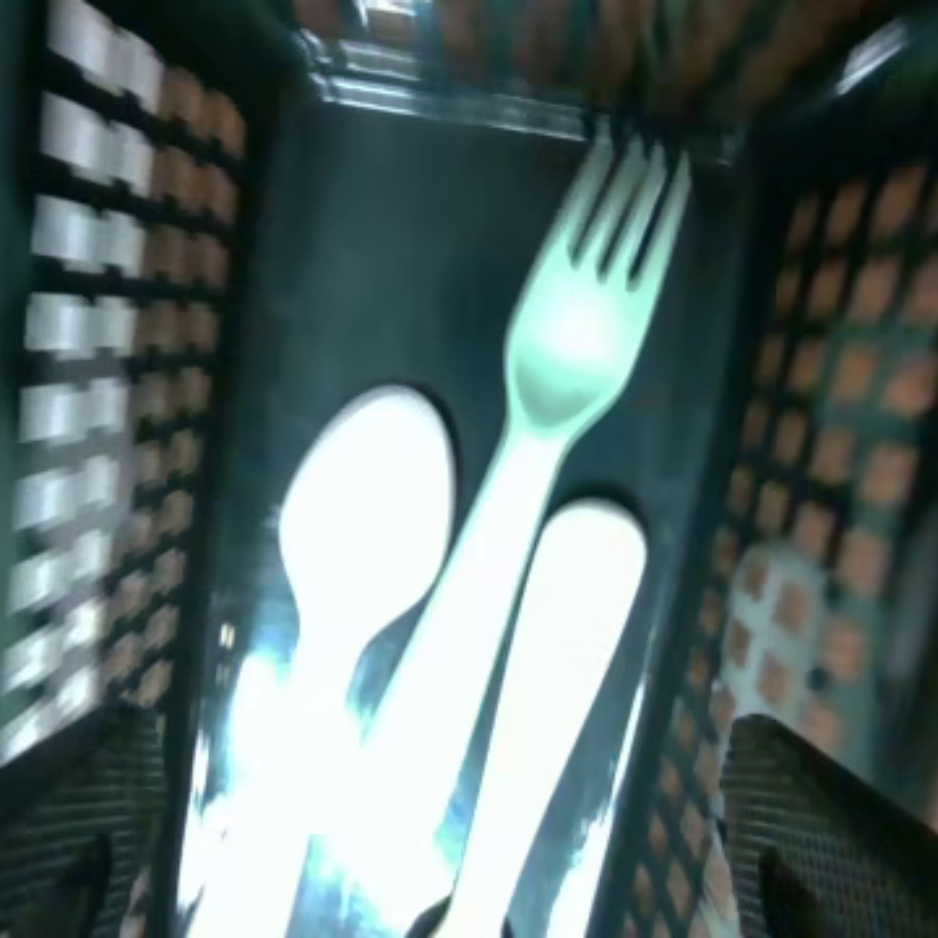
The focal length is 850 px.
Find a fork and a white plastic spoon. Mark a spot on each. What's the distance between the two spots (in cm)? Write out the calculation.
Fork: at (579, 326), depth ≈ 16.3 cm
White plastic spoon: at (371, 496), depth ≈ 17.4 cm
Offset in the image plane ≈ 5.3 cm
Depth offset = 17.4 − 16.3 = 1.1 cm
Distance = √(offset in the image plane² + depth offset²) = √(5.3² + 1.1²) = 5.4 cm
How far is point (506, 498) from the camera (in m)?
0.171
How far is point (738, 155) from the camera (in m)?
0.151
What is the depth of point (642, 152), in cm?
15.8
